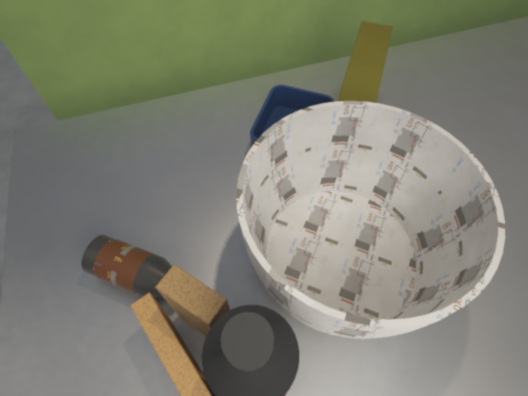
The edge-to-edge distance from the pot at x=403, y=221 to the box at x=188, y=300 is 1.3 inches.
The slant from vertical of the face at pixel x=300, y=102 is 0 degrees.
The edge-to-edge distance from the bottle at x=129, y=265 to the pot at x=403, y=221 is 2.7 inches.
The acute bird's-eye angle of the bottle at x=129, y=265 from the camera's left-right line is 22 degrees.
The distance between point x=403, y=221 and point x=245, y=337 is 11.1 inches.
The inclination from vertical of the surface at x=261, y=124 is 3 degrees.
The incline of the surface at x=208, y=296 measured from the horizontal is 0 degrees.
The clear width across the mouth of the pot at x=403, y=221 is 8.1 inches.
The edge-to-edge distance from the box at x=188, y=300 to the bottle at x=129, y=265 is 0.3 inches.
